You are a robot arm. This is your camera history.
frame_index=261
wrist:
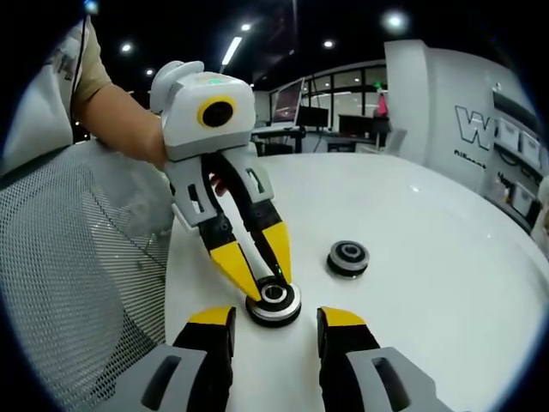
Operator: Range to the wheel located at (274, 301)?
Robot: 121 mm
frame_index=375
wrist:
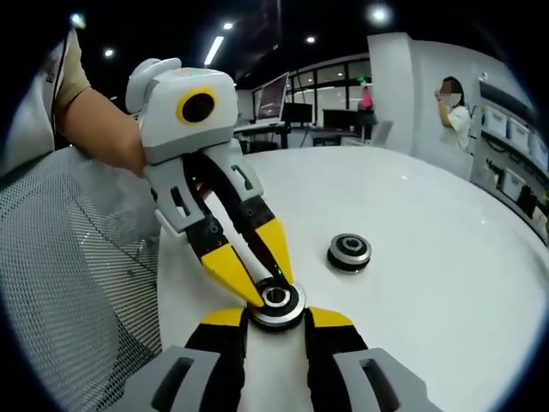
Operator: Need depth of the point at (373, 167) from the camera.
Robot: 483 mm
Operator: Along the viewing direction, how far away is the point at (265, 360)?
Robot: 90 mm
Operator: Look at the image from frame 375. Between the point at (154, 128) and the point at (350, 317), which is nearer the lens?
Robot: the point at (154, 128)
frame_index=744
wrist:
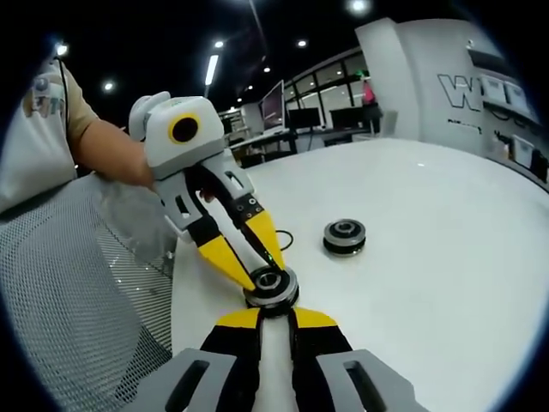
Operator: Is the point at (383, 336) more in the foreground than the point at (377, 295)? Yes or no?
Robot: yes
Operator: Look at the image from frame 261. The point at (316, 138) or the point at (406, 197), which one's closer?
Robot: the point at (406, 197)
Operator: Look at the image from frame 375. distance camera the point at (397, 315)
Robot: 107 mm
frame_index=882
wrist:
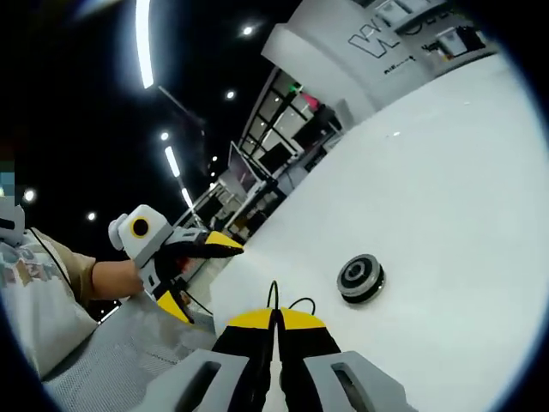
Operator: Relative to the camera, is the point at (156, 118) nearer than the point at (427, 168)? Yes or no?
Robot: no
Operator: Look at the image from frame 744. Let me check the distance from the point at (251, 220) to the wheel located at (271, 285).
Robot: 51 mm
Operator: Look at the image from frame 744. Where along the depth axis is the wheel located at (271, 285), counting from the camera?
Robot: 123 mm
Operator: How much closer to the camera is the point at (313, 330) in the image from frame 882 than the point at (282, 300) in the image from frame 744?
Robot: 40 mm
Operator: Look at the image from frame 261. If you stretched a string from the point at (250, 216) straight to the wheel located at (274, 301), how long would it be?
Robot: 66 mm
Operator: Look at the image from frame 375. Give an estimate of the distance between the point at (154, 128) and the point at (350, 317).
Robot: 183 mm
